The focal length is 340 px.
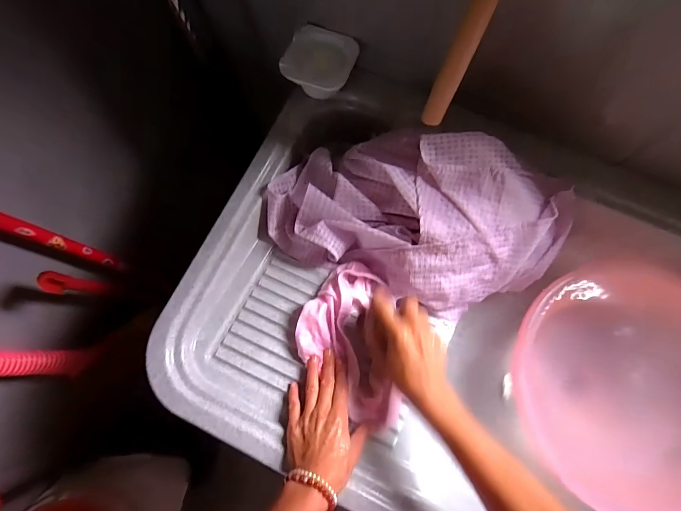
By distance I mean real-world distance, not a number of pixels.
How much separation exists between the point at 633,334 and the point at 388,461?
394mm

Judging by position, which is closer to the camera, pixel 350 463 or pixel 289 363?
pixel 350 463

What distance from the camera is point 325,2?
1.548 feet

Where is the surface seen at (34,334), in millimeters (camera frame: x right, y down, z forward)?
(-546, 141, 612)

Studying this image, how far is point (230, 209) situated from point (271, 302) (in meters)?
0.145

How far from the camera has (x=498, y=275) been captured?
477 mm

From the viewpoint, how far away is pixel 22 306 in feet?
1.848

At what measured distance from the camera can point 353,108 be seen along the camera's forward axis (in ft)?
1.634

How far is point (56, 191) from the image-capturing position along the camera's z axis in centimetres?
63.4

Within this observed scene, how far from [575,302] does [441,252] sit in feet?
0.878

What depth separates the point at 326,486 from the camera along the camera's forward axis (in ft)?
1.143

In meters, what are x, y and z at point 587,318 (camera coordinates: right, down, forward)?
(0.383, 0.098, 0.531)

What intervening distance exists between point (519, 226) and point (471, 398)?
0.324 meters

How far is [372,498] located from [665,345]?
44.2 centimetres

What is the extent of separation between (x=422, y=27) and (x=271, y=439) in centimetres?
56.2

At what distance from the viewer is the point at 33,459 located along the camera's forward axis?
0.684 m

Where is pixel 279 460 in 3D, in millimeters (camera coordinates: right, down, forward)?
(-70, 238, 398)

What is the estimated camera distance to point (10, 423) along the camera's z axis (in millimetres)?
630

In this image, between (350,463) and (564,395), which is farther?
(564,395)

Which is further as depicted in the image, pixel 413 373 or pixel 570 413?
pixel 570 413

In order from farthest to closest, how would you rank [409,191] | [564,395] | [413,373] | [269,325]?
[564,395]
[269,325]
[409,191]
[413,373]

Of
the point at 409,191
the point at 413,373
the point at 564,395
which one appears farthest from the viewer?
the point at 564,395

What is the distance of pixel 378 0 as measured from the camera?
45.5 centimetres
